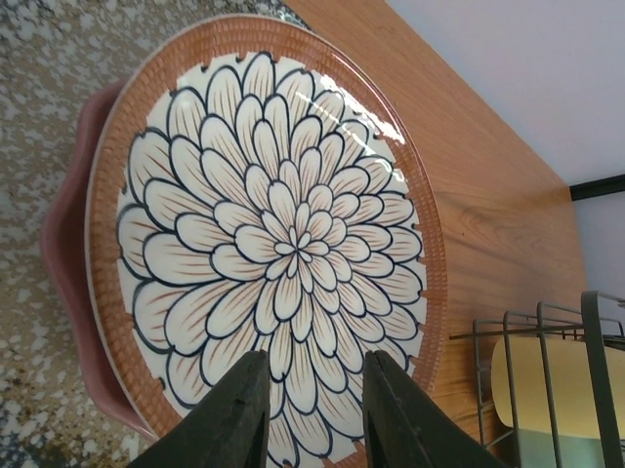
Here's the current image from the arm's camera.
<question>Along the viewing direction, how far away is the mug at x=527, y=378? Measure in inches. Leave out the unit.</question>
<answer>12.4</answer>
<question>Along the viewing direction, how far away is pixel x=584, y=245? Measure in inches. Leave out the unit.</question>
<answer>33.8</answer>
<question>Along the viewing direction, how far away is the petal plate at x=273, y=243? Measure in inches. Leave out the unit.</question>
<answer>7.3</answer>
